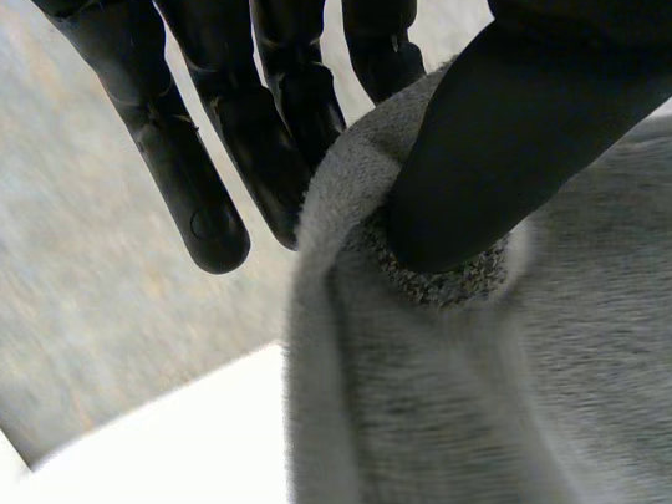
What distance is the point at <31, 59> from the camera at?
23.8 in.

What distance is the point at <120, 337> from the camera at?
26.8 in.

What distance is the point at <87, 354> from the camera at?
26.6 in.

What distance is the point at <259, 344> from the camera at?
28.1 in.

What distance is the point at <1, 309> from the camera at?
25.5 in.

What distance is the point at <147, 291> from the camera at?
26.6 in.

